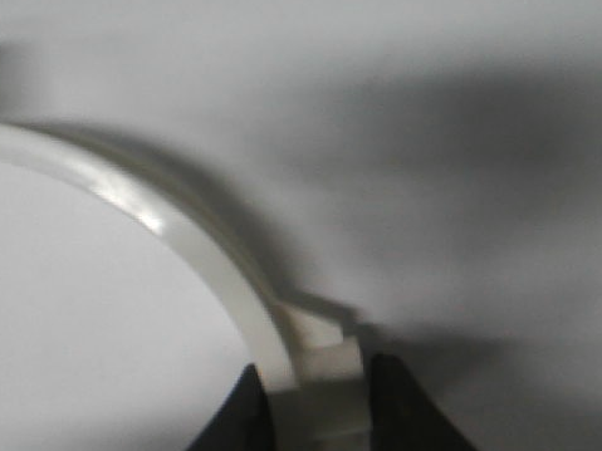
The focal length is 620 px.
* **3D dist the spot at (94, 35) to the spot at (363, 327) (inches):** 3
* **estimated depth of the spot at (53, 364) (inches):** 5
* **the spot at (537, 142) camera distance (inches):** 4
